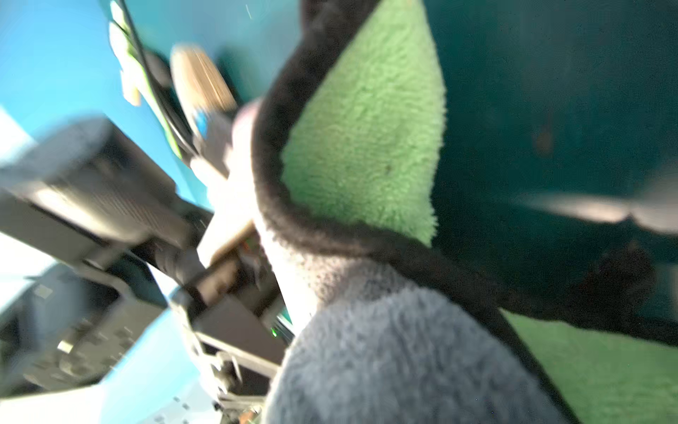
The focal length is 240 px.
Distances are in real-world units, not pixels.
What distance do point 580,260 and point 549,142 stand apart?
1.76 inches

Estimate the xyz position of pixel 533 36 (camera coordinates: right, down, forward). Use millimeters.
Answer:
(59, -48, 71)

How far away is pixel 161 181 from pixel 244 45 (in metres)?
0.109

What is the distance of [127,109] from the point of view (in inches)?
20.90

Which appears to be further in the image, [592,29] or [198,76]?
[198,76]

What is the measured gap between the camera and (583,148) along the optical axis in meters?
0.074

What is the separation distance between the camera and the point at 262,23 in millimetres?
153

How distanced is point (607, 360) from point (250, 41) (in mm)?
229

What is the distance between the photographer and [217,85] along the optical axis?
0.211m

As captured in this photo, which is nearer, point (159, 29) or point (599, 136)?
point (599, 136)

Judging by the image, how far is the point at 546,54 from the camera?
71mm

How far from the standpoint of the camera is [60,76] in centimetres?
46.6

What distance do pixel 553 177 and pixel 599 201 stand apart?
0.014 meters

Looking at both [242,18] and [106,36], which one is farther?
[106,36]

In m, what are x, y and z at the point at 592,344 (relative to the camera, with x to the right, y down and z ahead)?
(0.078, 0.039, 0.072)

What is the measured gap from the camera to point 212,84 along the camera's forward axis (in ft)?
0.686

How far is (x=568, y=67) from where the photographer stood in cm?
6.9

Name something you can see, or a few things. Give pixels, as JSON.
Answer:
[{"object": "cloth", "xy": [367, 129]}]
